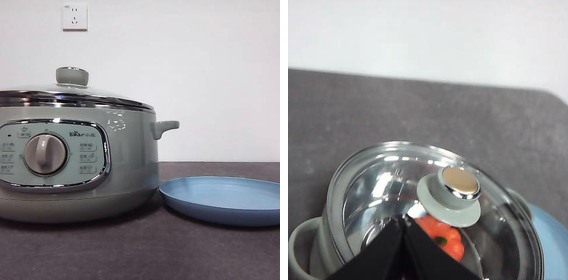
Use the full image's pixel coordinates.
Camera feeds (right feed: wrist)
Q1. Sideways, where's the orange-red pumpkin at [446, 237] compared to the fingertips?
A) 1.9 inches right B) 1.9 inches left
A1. A

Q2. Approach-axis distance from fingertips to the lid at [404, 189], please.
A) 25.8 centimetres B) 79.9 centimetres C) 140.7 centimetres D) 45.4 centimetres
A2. A

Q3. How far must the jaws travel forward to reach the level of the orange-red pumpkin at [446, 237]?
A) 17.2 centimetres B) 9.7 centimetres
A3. A

